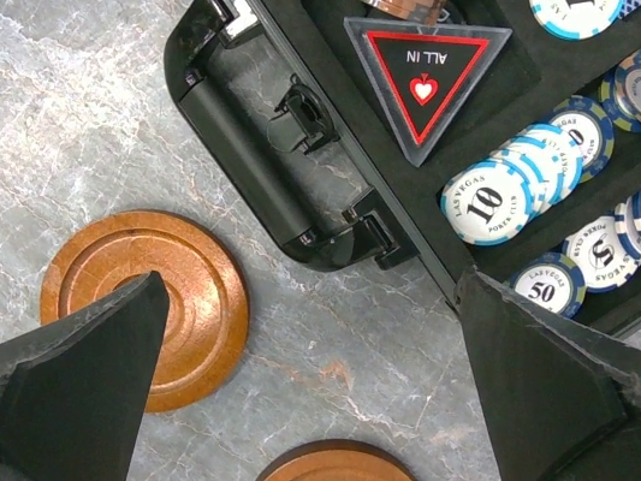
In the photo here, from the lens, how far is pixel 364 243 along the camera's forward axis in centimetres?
24.0

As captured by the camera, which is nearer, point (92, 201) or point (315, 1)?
point (315, 1)

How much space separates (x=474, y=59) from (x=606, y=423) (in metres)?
0.180

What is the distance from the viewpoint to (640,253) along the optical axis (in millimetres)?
240

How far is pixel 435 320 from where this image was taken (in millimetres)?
290

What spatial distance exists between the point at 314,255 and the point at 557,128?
0.127 metres

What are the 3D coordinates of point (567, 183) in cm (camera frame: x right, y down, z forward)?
(11.2, -2.6, 23.5)

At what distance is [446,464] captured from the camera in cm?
30.3

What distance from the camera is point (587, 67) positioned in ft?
0.718

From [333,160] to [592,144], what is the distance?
124 mm

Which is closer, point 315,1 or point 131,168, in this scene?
point 315,1

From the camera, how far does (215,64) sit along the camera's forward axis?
26.5 centimetres

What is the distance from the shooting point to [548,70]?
0.219 m

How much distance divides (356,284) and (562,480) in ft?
0.647

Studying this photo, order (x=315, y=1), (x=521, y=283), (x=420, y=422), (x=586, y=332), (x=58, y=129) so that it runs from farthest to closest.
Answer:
(x=420, y=422)
(x=58, y=129)
(x=521, y=283)
(x=315, y=1)
(x=586, y=332)

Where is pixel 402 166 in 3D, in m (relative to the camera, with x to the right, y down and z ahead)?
(0.035, -0.032, 0.224)

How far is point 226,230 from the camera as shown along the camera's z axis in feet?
0.914

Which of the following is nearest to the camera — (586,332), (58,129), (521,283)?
(586,332)

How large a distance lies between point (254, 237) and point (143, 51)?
112mm

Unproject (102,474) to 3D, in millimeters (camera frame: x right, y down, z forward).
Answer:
(-44, 47, 106)

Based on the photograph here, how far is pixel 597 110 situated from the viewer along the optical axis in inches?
9.35

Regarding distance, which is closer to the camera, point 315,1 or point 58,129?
point 315,1
